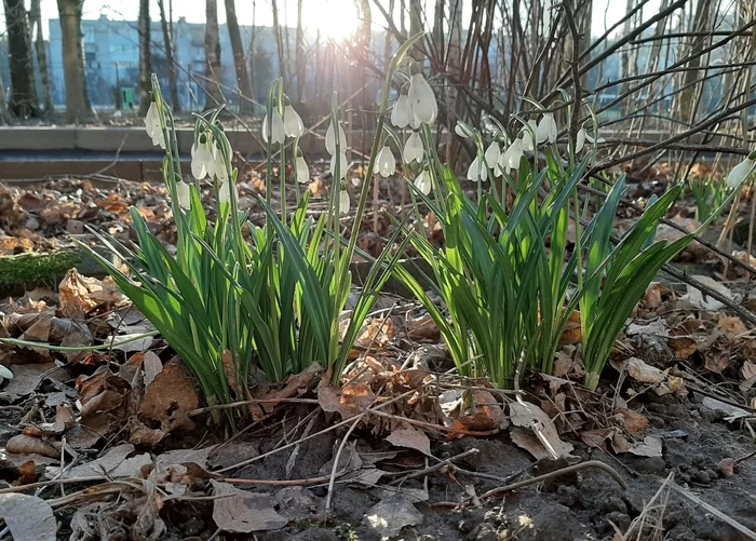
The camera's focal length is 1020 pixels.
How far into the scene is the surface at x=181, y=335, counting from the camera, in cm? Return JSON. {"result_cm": 59.0}
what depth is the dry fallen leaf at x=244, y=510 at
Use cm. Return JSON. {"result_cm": 51.2}
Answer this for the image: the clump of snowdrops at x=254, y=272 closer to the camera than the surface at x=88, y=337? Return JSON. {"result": true}
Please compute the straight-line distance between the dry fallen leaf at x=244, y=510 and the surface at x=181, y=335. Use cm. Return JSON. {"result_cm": 12.3}
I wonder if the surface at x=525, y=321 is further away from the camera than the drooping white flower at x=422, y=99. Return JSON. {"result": true}
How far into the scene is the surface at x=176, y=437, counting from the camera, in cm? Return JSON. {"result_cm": 60.3}
